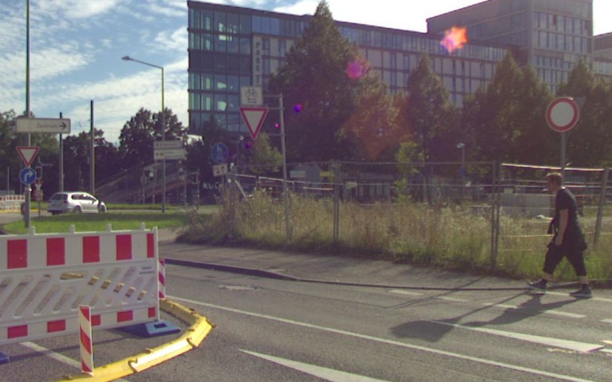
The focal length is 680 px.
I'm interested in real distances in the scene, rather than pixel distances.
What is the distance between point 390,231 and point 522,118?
157 ft

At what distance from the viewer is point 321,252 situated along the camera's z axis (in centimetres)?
1497

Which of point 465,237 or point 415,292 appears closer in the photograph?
point 415,292

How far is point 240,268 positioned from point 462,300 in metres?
4.34

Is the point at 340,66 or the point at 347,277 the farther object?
the point at 340,66

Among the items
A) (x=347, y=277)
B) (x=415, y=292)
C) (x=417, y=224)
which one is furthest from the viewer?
(x=417, y=224)

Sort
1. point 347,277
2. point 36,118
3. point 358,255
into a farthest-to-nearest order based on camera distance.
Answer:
point 36,118, point 358,255, point 347,277

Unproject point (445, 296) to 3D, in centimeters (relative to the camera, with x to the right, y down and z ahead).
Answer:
(196, 148, 1042)

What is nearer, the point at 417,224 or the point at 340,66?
the point at 417,224

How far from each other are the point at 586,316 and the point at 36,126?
783 inches

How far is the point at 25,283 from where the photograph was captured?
1035 cm

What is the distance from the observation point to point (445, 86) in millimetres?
56560

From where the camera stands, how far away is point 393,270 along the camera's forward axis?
1271 cm

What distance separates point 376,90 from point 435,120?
8.70m

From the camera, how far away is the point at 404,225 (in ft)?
50.7

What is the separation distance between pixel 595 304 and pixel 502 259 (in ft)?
9.40

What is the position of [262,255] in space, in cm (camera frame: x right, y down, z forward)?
(-97, 134, 1481)

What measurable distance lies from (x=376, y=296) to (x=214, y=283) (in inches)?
108

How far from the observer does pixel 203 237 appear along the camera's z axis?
58.9 feet

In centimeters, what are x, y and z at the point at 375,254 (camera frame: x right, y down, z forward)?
(134, 124, 1431)

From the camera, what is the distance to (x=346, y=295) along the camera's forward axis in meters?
10.2

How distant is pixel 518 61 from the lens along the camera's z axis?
62803 millimetres

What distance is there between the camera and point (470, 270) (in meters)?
12.6
